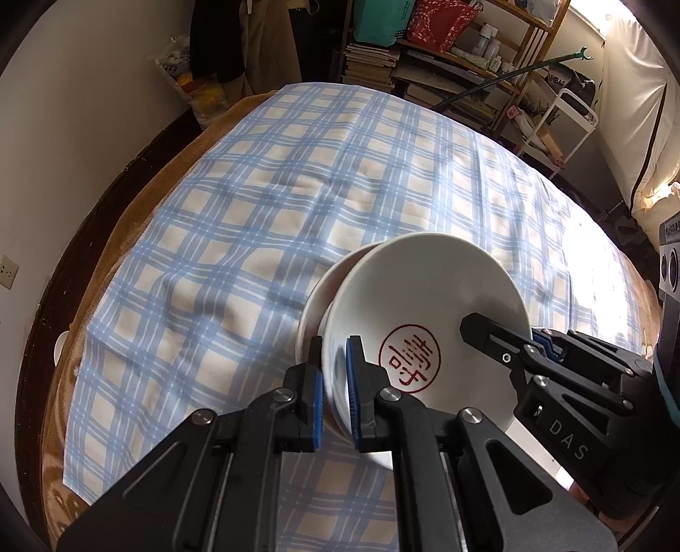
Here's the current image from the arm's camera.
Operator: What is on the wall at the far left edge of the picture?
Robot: An electrical outlet
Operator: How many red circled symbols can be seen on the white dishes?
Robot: There is one red circled symbol.
Operator: Checking: how far is point (315, 213) from my camera right now? No need to be exact. Tell me briefly.
Robot: Looking through the camera, point (315, 213) is about 241 mm away.
Operator: Tell me if the checked cloth at pixel (298, 191) is nearer to the camera than 400 mm.
Robot: Yep.
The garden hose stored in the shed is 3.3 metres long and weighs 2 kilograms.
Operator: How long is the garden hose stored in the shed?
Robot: The garden hose is 3.3 metres long.
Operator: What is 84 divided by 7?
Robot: 84 divided by 7 is 12.
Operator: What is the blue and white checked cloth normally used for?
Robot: Covering a table
